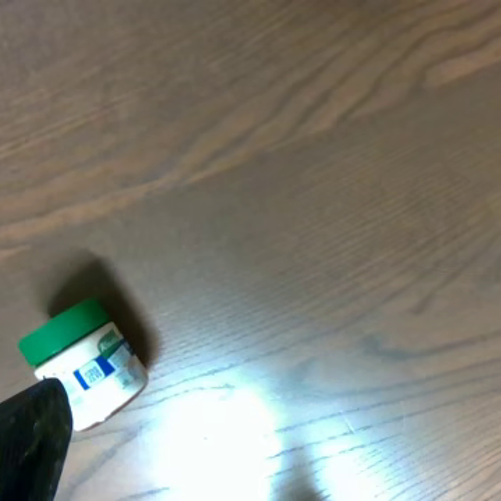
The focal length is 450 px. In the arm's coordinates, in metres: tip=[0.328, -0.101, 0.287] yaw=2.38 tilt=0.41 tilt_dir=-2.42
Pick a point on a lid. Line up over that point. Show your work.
Lid: at (80, 320)
Going straight down, the gripper lands at: (276, 281)
Gap right in the image ≈ -0.149 m
Gap up in the image ≈ -0.026 m
Image right, in the arm's axes = (cos(yaw), sin(yaw)) = (cos(2.38), sin(2.38)) = (-0.724, 0.690)
Image up, in the arm's axes = (-sin(yaw), cos(yaw)) = (-0.690, -0.724)
Move = gap right · image right + gap up · image up = -0.149 · (-0.724, 0.690) + (-0.026) · (-0.690, -0.724) = (0.126, -0.084) m
New position = tip + move = (0.328, -0.101) + (0.126, -0.084) = (0.454, -0.185) m
Distance to move = √(0.126² + (-0.084)²) = 0.151 m
Lined up before moving (within 0.02 m)? 0.151 ≥ 0.02, so no
